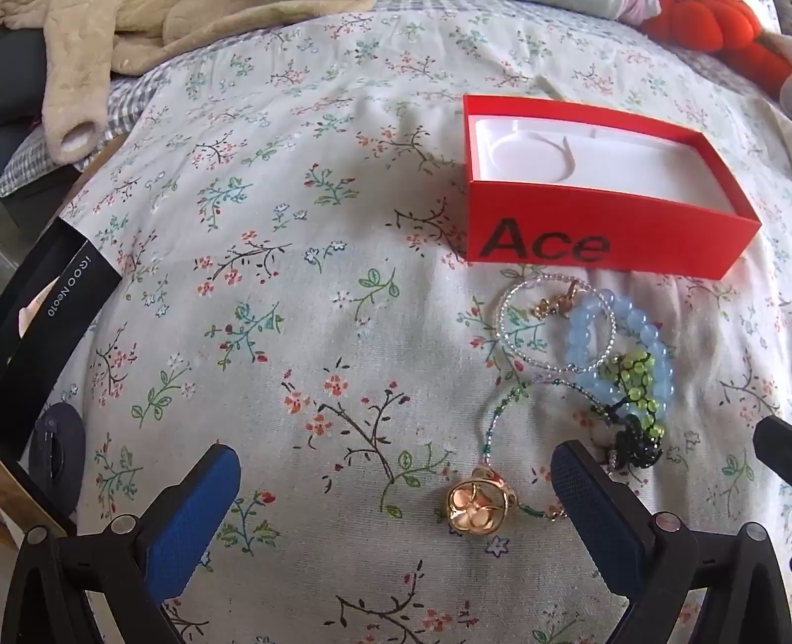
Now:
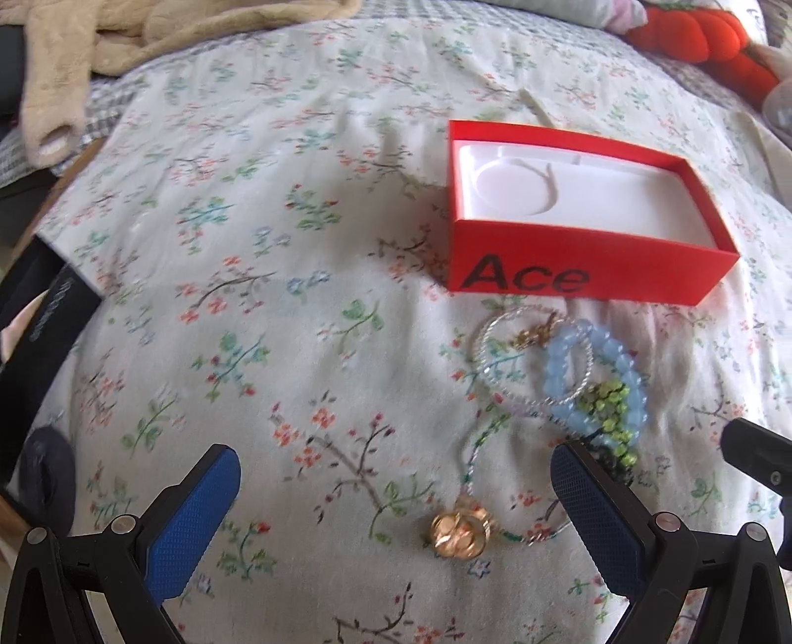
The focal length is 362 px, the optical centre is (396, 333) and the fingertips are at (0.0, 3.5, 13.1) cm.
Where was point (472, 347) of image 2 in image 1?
[491, 315]
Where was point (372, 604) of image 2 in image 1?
[380, 583]
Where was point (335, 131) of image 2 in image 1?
[353, 115]
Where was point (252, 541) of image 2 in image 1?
[255, 511]
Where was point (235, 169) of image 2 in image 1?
[255, 152]
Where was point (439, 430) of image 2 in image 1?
[456, 398]
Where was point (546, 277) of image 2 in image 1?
[566, 245]
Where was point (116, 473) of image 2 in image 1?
[123, 444]
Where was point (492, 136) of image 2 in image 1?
[507, 110]
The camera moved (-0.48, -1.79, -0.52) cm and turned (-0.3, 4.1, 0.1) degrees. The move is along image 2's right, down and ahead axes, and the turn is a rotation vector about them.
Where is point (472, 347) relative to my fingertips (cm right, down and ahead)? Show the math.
In image 1: (491, 315)
Lens distortion: small
With the camera's turn undone = (491, 315) rotated by (0.3, -4.1, -0.1) degrees = (464, 313)
Shift in y = 313 − 347 = -34 px
Pixels from centre = 313 − 333 = -20 px
Depth = (focal length × move down − pixels from centre × move ahead) / shift = (362 × (-1.79) − (-20) × (-0.52)) / (-34) = (-647.98 − 10.4) / (-34) = -658.38 / (-34) = 19.4 cm
Right of the camera = (x − centre x) × depth / focal length = (472 − 396) × 19.4 / 362 = 4.1 cm
Down from the camera = (y − centre y) × depth / focal length = (347 − 333) × 19.4 / 362 = 0.8 cm
From the fingertips = (right, down, depth) − fingertips = (4.1, 0.8, 19.4) − (0.0, 3.5, 13.1) = (4.1, -2.7, 6.3) cm
If I closed now, would that point be between the fingertips? no
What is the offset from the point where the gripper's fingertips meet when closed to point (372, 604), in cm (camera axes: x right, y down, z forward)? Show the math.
In image 1: (380, 583)
Lens distortion: too large to triangulate
Estimated depth ≈ 12.5 cm
Right of the camera ≈ -1.0 cm
Down from the camera ≈ 11.8 cm
From the fingertips = (right, down, depth) − fingertips = (-1.0, 11.8, 12.5) − (0.0, 3.5, 13.1) = (-1.0, 8.3, -0.6) cm
If I closed now, would that point be between the fingertips? no
